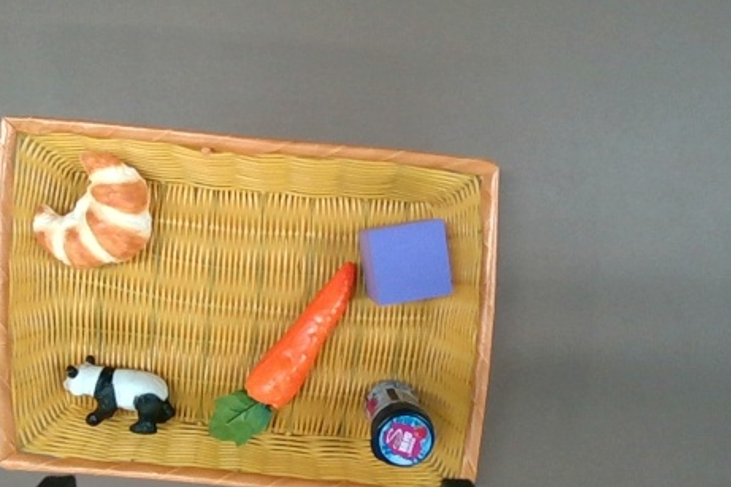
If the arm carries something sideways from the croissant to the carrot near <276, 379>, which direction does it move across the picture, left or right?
right

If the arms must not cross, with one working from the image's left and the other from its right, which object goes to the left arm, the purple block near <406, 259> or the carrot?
the carrot

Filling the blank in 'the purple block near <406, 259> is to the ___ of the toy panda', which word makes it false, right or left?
left

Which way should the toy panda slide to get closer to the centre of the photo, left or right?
right

